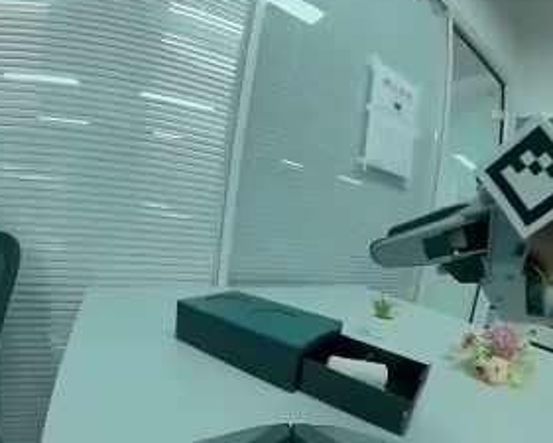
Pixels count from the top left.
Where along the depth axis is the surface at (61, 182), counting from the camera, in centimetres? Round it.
Depth: 71 cm.
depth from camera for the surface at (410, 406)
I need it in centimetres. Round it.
It's 26 cm away.
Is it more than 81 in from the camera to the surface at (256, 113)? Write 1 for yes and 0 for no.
0
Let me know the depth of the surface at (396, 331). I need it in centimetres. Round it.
That's 64 cm.
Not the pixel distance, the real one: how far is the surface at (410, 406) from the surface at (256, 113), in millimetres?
Estimated: 937 mm.
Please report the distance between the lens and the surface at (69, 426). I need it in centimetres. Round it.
The depth is 22 cm.
